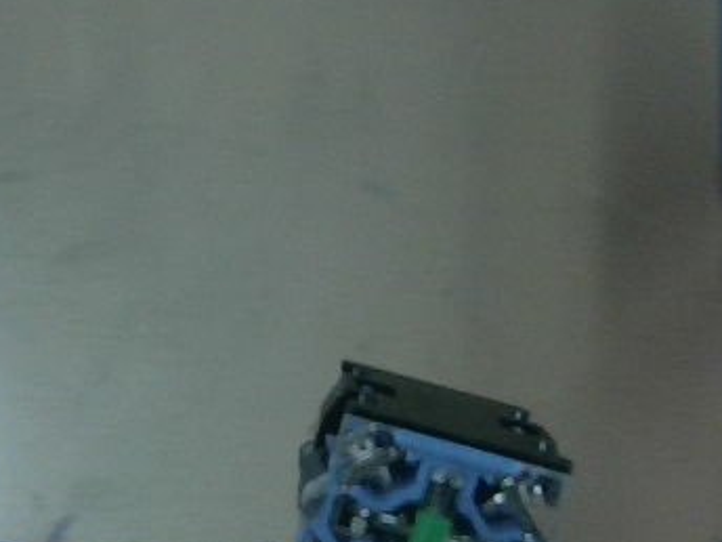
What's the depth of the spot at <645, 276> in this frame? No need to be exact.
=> roughly 30 cm
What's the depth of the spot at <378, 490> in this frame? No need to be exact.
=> roughly 14 cm
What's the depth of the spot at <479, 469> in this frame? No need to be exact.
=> roughly 14 cm
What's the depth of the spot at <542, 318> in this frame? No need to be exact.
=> roughly 30 cm
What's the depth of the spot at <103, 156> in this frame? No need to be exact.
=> roughly 29 cm
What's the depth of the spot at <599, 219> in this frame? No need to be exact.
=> roughly 29 cm
